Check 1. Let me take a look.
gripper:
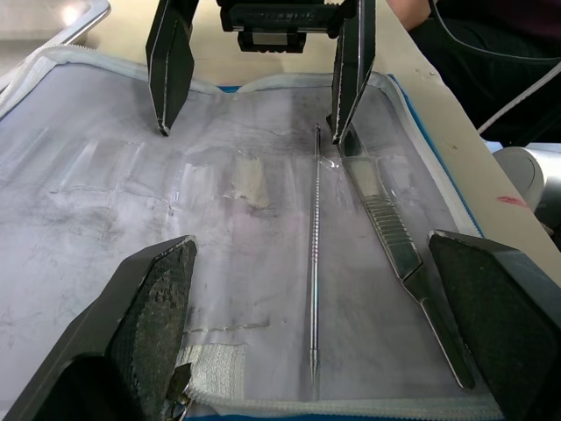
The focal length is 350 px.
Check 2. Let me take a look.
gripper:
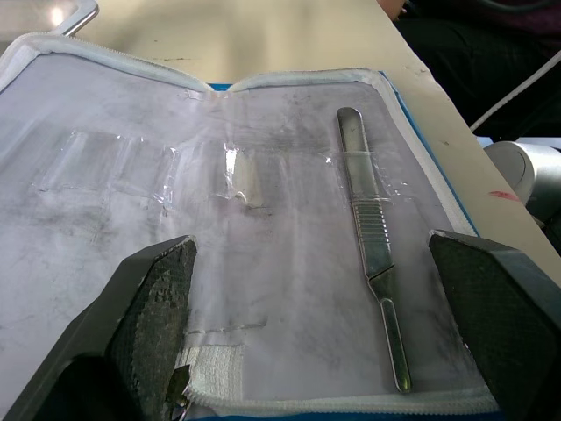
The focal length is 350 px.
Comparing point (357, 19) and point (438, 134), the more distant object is point (357, 19).
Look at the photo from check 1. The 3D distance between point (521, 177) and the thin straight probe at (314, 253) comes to 29 cm.
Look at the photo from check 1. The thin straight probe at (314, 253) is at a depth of 10 cm.
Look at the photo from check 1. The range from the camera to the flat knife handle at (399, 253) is 10 cm.
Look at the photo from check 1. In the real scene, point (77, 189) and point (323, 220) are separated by 8 cm, point to point.
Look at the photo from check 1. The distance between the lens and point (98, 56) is 17 cm.
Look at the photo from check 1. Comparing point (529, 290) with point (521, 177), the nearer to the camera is point (529, 290).
